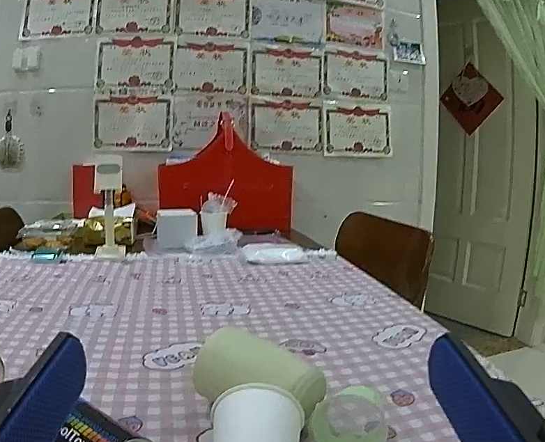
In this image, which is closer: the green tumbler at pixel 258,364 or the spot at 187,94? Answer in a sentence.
The green tumbler at pixel 258,364 is in front.
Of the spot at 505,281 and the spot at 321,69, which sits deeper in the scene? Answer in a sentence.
The spot at 505,281 is further.
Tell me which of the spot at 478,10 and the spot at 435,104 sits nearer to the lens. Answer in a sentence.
The spot at 435,104 is closer.
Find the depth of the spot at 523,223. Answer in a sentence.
That's 2.10 metres.
